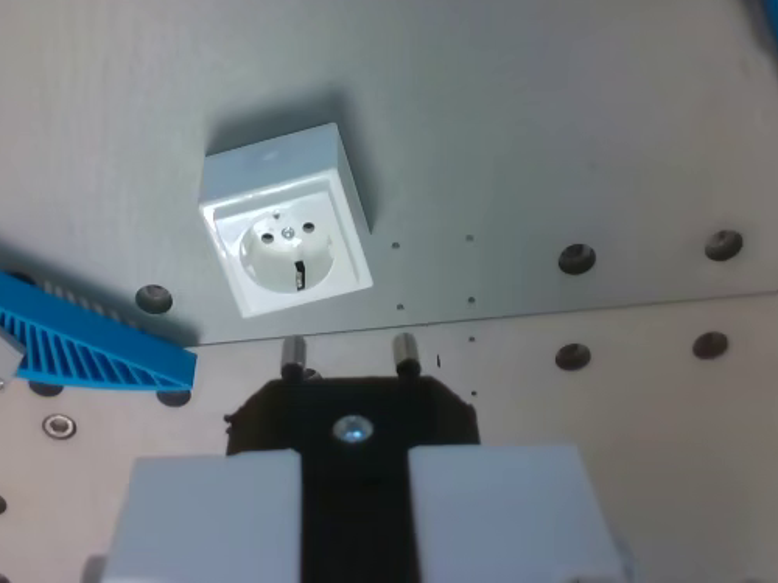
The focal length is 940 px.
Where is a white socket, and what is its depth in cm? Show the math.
Location: (282, 210)
Edges: (262, 141), (306, 302)
Span in pixels = √((306 - 262)² + (302 - 141)²) = 167 px
Real span ≈ 7.4 cm
Depth = focal length · real span / span in pixels = 940 · 7.4 / 167 = 41.7 cm
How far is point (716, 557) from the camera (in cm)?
57.2
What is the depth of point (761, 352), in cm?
49.4
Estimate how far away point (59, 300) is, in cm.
45.7
